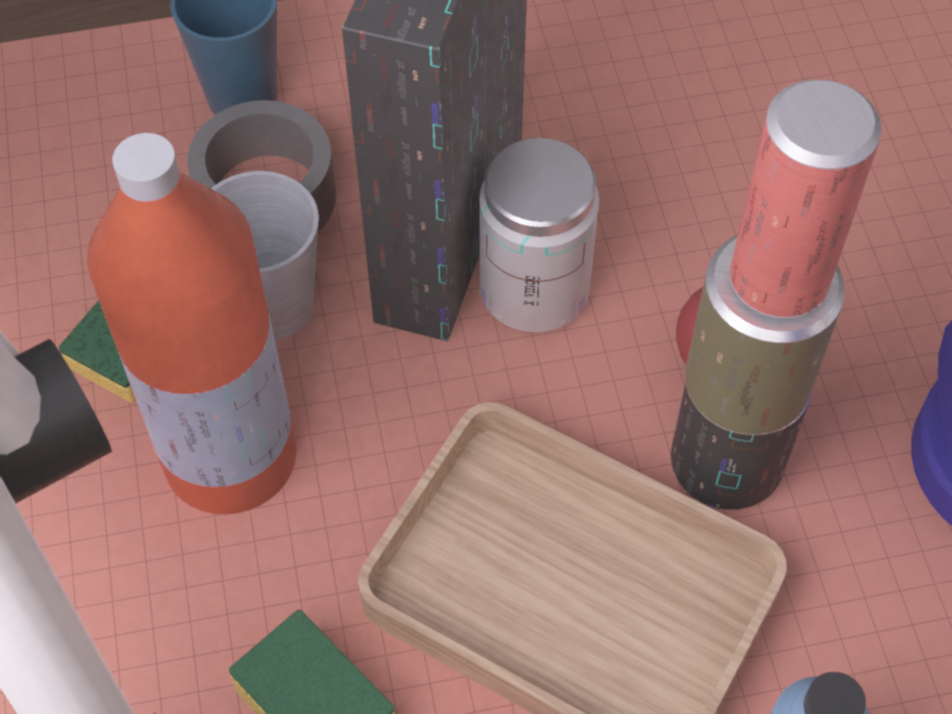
Prompt: Estimate the distance between the camera and the bottle at pixel (192, 331).
Response: 830 mm.

Prompt: Please determine whether the point at (667, 49) is closer to the camera than the box at pixel (429, 143).
Response: No.

Prompt: Estimate the distance that separates the jar at pixel (537, 233) and the box at pixel (429, 143).
Response: 116 mm.

Prompt: I'd like the distance from the camera to the tray at pixel (568, 575).
Response: 988 mm.

Prompt: Depth of the jar at pixel (537, 233) from the viewer?
Response: 986 mm.

Prompt: Please identify which of the point at (880, 27) and the point at (482, 492) is nearest the camera.
Response: The point at (482, 492).

Prompt: What is the direct line distance between the tray at pixel (568, 575) and the bottle at pixel (192, 331)?
Response: 301 mm.

